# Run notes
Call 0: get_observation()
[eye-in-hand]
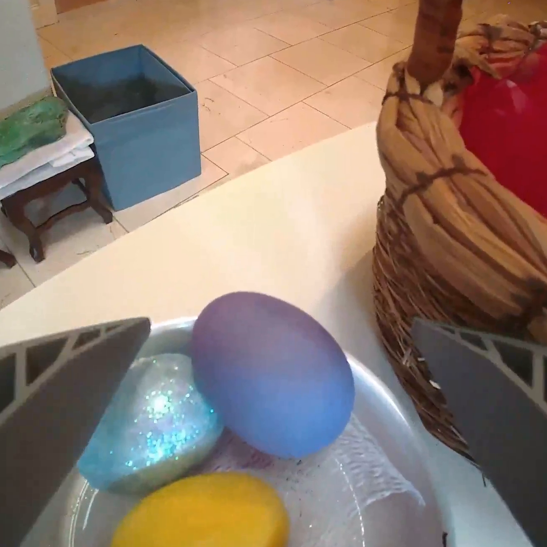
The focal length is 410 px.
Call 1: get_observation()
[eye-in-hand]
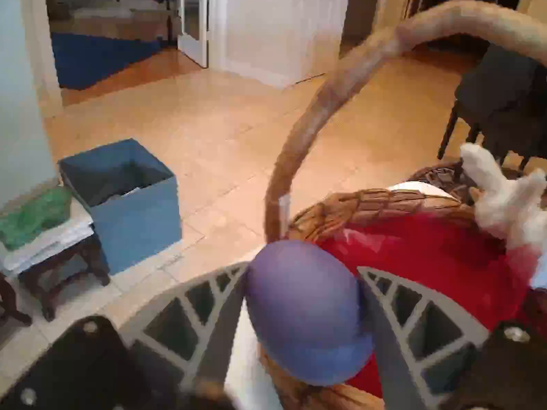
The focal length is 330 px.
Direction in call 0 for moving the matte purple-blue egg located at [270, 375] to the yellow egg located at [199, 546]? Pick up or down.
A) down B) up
A)
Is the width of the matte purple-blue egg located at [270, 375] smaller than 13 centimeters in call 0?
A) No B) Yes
B)
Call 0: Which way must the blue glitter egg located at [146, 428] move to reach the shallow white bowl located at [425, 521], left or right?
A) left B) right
B)
